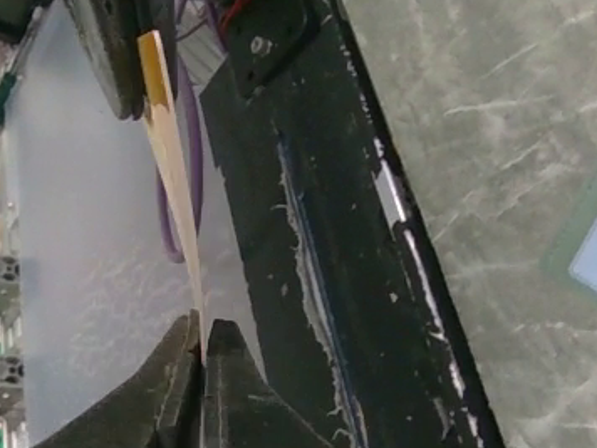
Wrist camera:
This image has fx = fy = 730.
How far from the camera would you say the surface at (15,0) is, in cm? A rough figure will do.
85 centimetres.

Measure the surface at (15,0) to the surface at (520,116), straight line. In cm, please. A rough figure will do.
73 centimetres.

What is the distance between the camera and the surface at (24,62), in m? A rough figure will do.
0.89 metres.

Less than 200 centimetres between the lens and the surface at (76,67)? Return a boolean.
True

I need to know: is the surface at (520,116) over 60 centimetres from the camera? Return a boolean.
False

